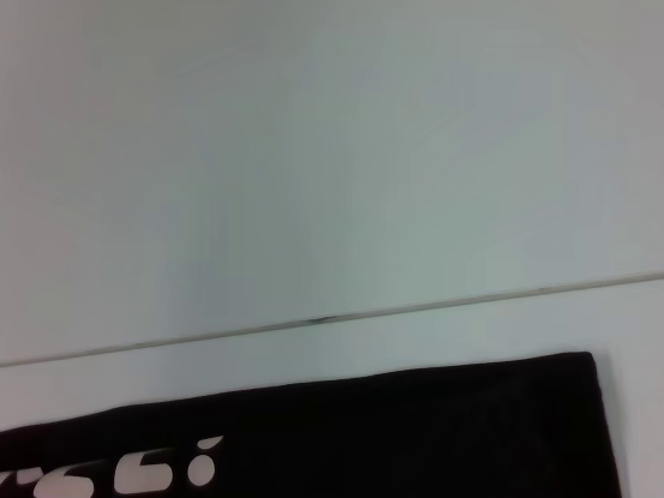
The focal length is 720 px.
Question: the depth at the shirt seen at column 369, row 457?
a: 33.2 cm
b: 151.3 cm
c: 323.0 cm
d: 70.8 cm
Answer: a: 33.2 cm

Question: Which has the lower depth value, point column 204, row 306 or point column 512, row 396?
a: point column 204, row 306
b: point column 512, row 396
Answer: b: point column 512, row 396

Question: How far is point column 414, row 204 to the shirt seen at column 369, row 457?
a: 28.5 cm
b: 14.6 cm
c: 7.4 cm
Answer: b: 14.6 cm

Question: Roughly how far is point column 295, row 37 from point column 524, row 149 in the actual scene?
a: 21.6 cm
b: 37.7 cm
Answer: a: 21.6 cm

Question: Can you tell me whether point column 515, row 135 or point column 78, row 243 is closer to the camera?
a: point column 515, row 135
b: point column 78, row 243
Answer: a: point column 515, row 135

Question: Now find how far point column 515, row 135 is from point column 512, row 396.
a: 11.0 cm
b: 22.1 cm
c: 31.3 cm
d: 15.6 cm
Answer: d: 15.6 cm

